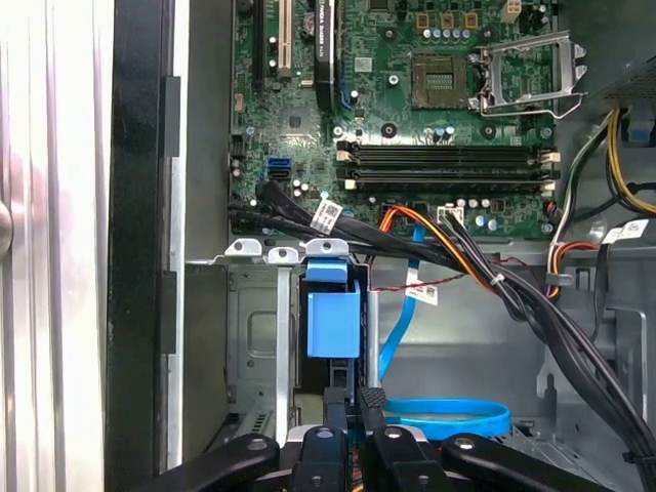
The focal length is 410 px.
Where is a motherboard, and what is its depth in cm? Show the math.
Position in the image: (367, 108)
Opposite edges: (232, 119), (554, 119)
Apparent span = 554 − 232 = 322 px
Actual span ≈ 24.1 cm
Depth = focal length × actual span ÷ apparent span = 410 × 24.1 ÷ 322 = 30.7 cm
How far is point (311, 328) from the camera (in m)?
0.163
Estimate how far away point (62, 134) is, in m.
0.331
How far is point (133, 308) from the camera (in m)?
0.149
